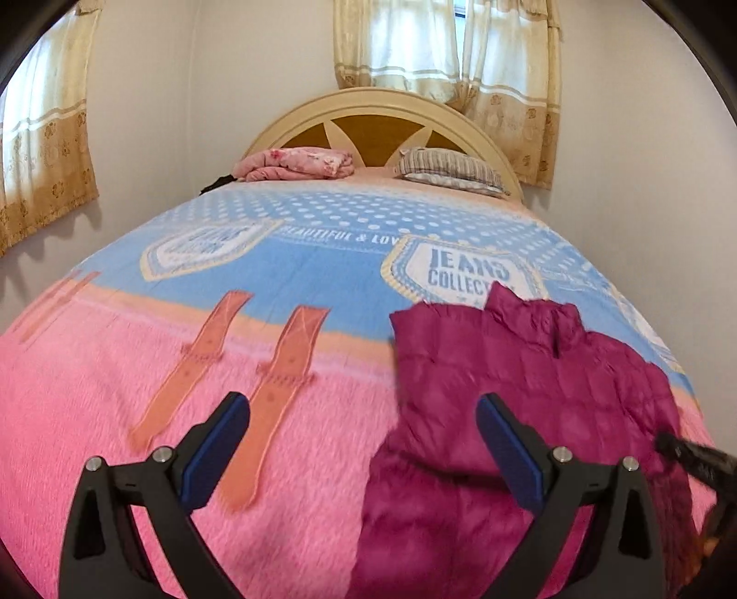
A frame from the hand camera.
**Question:** The spot at x=358, y=500 — depth?
**Answer:** 16.2 cm.

**Question:** Find the headboard. Give the pixel, then the depth in cm.
**Answer:** x=378, y=98, 131.4 cm

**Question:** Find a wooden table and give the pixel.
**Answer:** I can't find the wooden table in this picture.

**Question:** Measure the straight-line distance from the spot at x=512, y=288 to the spot at x=390, y=124.
**Answer:** 138.1 cm.

